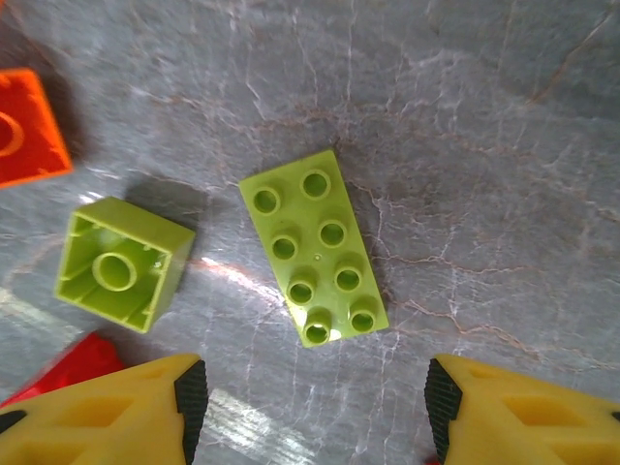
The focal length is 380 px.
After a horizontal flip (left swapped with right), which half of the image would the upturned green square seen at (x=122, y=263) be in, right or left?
right
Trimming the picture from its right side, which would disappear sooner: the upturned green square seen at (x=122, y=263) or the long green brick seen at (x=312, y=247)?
the long green brick
